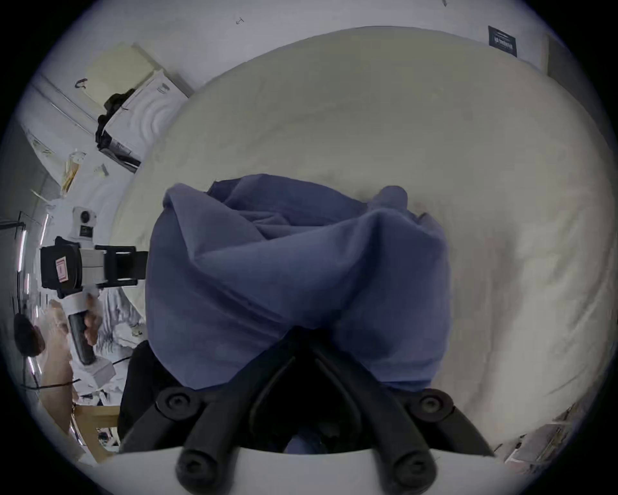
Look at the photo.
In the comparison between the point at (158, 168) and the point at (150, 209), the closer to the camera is the point at (150, 209).
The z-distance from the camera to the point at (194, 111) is 42.1 centimetres.
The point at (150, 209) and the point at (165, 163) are 13.6 centimetres apart.
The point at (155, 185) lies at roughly 30.4 centimetres from the camera.
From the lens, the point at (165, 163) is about 32.4 centimetres away.
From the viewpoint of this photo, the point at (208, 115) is 31.1 centimetres away.
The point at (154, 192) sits 29.6 centimetres from the camera.
